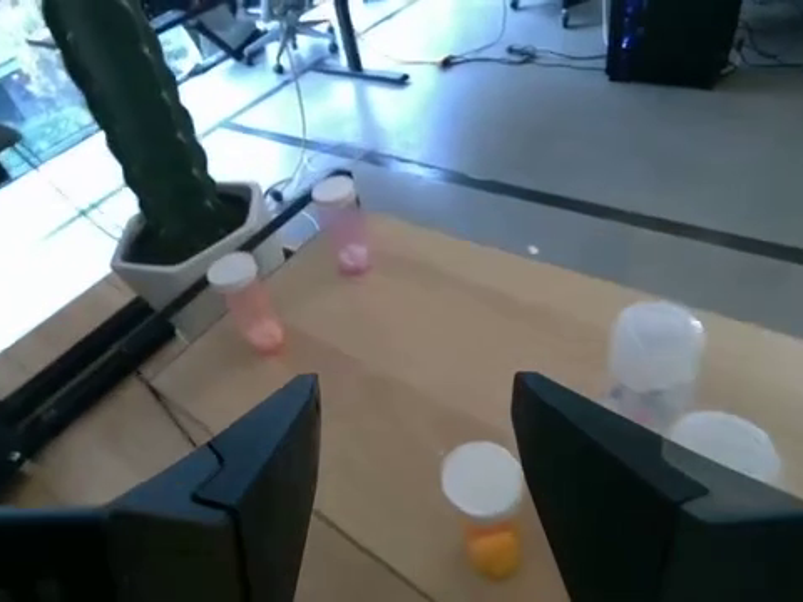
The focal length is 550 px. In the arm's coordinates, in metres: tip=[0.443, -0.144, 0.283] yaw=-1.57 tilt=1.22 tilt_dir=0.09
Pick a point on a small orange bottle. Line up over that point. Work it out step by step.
Small orange bottle: pixel (485, 500)
Going straight down, the gripper lands: below the picture
Error right in the picture ≈ 0.006 m
Error up in the picture ≈ 0.018 m
Picture right, in the arm's axes = (cos(yaw), sin(yaw)) = (cos(-1.57), sin(-1.57)) = (0.001, -1.000)
Picture up, in the arm's axes = (-sin(yaw), cos(yaw)) = (1.000, 0.001)
Move = error right × picture right + error up × picture up = 0.006 × (0.001, -1.000) + 0.018 × (1.000, 0.001) = (0.018, -0.006) m
Target = tip + move = (0.443, -0.144) + (0.018, -0.006) = (0.461, -0.150) m
Length of the move = √(0.018² + (-0.006)²) = 0.019 m
Lined up before moving (within 0.02 m)? 0.019 < 0.02, so yes
